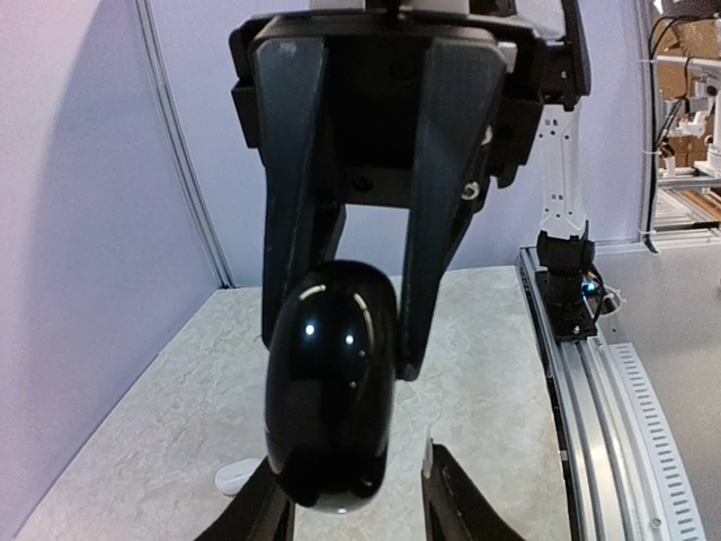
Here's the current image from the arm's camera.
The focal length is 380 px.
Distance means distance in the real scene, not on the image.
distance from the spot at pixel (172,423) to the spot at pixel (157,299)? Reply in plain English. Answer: Close to 32.0 cm.
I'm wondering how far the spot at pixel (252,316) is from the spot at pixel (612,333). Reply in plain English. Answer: They're about 66.6 cm apart.
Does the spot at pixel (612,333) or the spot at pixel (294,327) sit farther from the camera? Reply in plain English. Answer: The spot at pixel (612,333).
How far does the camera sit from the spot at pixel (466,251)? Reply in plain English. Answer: 80.4 cm or so.
